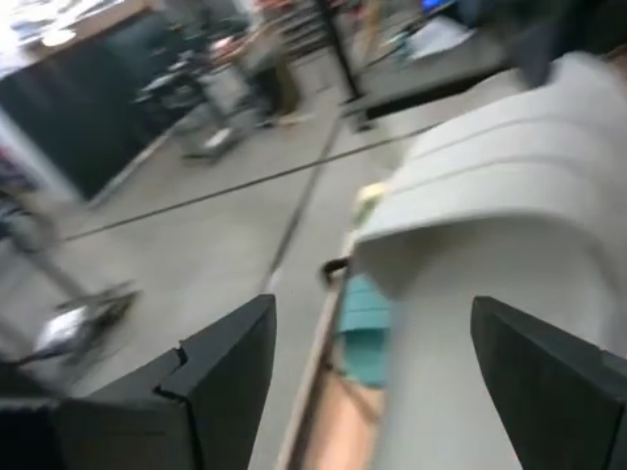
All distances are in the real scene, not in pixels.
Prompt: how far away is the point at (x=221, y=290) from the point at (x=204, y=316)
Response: A straight line from the point at (x=204, y=316) to the point at (x=221, y=290) would be 0.18 metres long.

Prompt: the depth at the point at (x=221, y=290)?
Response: The point at (x=221, y=290) appears at a camera distance of 2.51 metres.

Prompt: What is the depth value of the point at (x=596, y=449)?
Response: The image puts the point at (x=596, y=449) at a depth of 0.06 metres.

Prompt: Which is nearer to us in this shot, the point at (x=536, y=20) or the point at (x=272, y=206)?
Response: Between the point at (x=536, y=20) and the point at (x=272, y=206), the lens is nearest to the point at (x=536, y=20).

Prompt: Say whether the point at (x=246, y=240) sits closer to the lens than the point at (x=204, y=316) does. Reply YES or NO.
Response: NO

